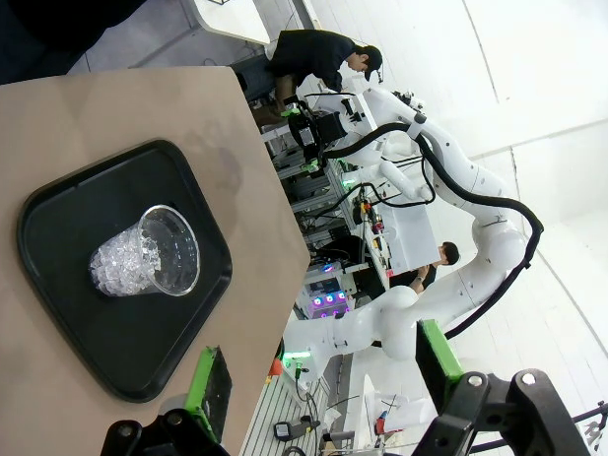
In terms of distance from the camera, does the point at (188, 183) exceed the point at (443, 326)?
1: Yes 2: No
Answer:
2
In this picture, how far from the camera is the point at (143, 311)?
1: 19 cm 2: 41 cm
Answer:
2
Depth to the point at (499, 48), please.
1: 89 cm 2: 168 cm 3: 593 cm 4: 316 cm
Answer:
4
